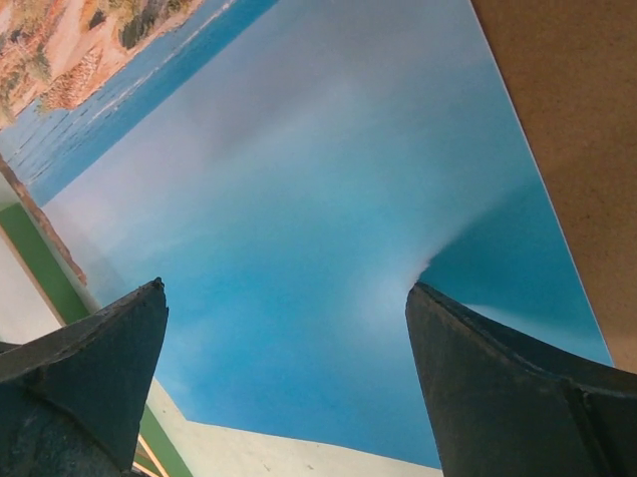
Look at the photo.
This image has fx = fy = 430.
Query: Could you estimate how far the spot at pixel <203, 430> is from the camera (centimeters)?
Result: 35.7 cm
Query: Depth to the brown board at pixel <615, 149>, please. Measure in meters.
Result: 0.102 m
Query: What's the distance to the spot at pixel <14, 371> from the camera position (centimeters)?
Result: 7.0 cm
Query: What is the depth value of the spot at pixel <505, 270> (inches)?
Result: 5.2 in
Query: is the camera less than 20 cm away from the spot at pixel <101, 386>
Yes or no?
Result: yes
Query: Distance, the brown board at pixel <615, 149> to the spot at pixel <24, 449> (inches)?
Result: 5.2 in
